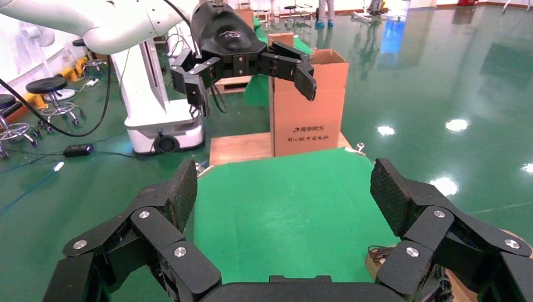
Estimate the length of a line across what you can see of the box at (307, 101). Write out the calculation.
Physical span ≈ 38.5 cm
Endpoints: (270, 103), (343, 101)
Span in the image = sqrt((343 - 270)^2 + (103 - 101)^2) = 73 px
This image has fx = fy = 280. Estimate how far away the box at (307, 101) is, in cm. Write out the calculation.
Distance = focal length * physical span / span in the image = 280 * 38.5 / 73 = 147.7 cm
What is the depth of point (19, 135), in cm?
241.6
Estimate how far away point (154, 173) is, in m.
1.953
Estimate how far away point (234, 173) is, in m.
0.915
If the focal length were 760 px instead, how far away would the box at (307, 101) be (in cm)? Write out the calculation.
Distance = focal length * physical span / span in the image = 760 * 38.5 / 73 = 400.8 cm
